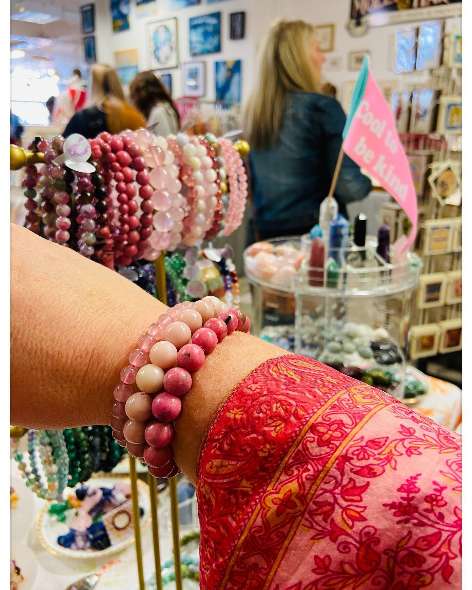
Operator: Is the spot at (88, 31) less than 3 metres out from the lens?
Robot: yes
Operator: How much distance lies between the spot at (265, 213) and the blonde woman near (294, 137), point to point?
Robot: around 0.29 metres
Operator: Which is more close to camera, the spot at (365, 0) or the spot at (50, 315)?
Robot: the spot at (50, 315)
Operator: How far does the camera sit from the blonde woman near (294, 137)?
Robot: around 2.18 metres
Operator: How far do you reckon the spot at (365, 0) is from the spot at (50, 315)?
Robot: around 2.20 metres
